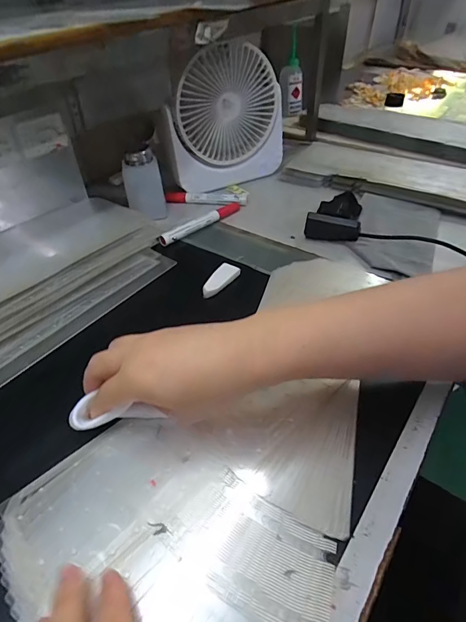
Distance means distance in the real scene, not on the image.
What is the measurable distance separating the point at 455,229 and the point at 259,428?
43.3 cm

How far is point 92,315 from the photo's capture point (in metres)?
0.440

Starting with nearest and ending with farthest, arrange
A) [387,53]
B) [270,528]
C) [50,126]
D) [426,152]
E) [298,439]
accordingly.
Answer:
[270,528] < [298,439] < [50,126] < [426,152] < [387,53]

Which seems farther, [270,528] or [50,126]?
[50,126]

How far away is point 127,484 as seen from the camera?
0.285 m

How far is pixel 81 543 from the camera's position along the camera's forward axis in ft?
0.843

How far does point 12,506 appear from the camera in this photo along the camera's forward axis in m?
0.279

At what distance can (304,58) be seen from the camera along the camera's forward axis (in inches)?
32.48

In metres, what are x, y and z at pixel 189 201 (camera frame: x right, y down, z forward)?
(-0.071, -0.177, 0.622)

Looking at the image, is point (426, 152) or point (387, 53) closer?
point (426, 152)

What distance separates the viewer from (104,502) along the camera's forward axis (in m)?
0.277

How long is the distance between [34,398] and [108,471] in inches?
14.24

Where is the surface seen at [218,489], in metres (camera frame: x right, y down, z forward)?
(-0.010, 0.128, 0.277)

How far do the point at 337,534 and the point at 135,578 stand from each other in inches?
5.22

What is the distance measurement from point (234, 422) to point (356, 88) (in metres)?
1.131

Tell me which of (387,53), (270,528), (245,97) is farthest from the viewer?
(387,53)

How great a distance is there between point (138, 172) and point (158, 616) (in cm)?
48.5

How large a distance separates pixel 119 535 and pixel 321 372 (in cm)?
17.5

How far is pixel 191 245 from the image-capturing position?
53.1 centimetres

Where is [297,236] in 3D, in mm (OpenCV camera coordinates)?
(88, -102, 529)

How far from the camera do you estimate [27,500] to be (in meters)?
0.282

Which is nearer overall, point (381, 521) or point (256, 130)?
point (381, 521)

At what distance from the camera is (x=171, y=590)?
0.760 ft
